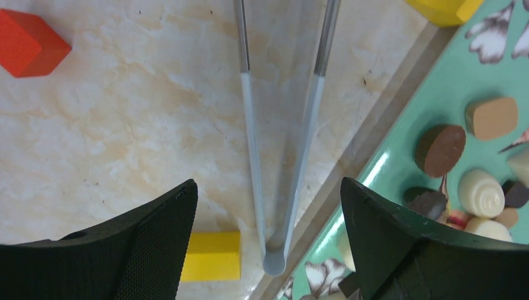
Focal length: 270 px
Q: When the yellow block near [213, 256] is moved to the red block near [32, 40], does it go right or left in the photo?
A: Left
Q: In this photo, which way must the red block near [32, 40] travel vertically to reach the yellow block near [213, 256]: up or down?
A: Down
